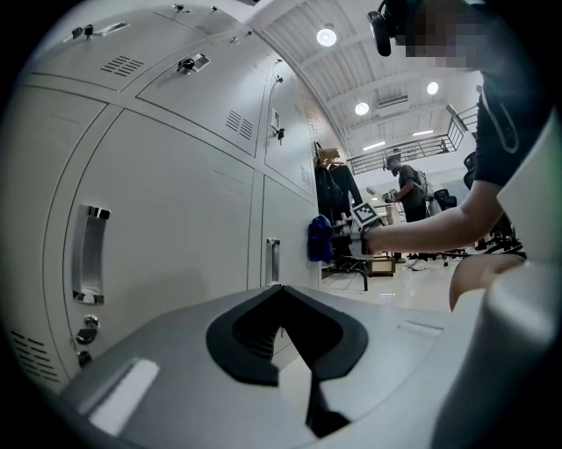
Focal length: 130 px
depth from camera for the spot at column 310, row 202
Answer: 46.2 centimeters
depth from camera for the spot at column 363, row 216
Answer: 34.2 centimeters
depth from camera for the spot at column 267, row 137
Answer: 33.2 centimeters
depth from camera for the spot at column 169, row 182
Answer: 14.6 centimeters
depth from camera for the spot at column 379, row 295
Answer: 78.4 centimeters
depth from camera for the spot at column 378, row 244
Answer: 31.0 centimeters
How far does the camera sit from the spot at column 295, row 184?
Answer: 40.2 centimeters
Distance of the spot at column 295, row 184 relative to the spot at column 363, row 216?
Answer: 22.4 centimeters
